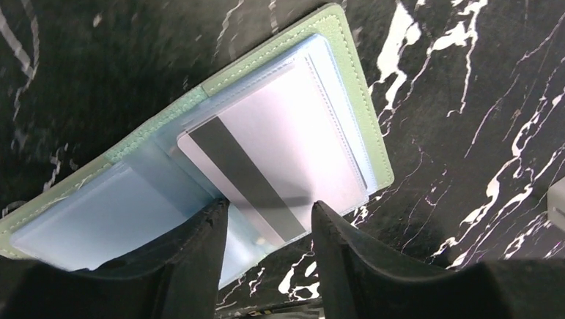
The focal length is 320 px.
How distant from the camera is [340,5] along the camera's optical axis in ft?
0.39

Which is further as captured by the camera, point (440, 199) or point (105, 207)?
point (440, 199)

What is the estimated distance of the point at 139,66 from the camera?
106 millimetres

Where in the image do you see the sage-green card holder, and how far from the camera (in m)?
[360,115], 0.151 m

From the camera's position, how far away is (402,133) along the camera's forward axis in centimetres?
17.0

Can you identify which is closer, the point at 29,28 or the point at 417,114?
the point at 29,28

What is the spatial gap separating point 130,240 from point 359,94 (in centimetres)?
12.4

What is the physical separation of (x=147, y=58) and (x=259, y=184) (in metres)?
0.07

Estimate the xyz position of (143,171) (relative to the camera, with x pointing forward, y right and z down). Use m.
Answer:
(0.127, -0.057, 0.005)

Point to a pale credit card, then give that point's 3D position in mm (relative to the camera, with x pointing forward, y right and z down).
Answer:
(282, 159), at (144, 0, 0)

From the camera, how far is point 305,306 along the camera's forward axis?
0.24 meters

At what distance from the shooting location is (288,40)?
119 millimetres

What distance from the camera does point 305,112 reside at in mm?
135

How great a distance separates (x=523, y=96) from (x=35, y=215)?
0.26 m

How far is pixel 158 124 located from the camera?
12.0cm

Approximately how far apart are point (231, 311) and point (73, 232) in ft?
0.40

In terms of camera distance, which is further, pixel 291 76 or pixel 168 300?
pixel 291 76

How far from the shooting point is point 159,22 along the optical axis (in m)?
0.10

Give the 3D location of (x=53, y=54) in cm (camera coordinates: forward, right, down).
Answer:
(9.5, -7.1, -3.2)
